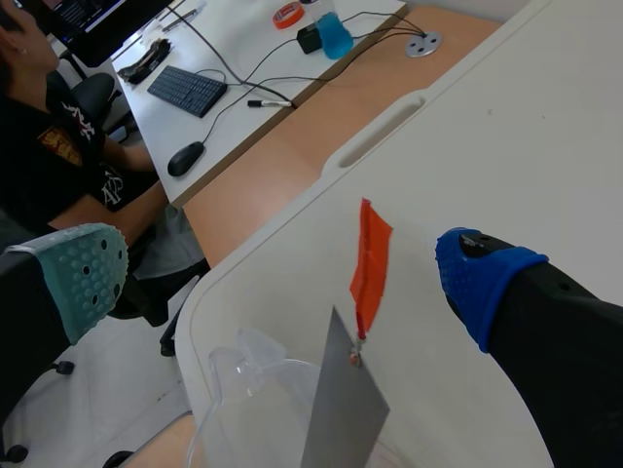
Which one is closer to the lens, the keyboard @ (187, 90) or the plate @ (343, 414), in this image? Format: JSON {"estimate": "plate"}
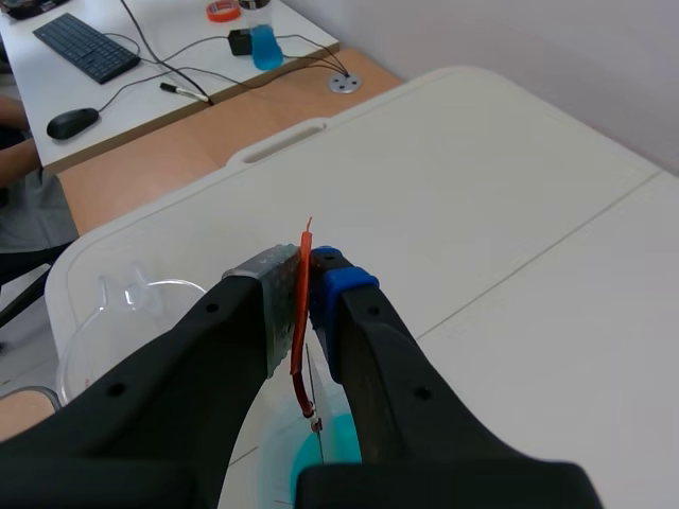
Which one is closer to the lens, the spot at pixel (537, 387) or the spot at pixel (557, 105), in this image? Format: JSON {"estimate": "spot at pixel (537, 387)"}
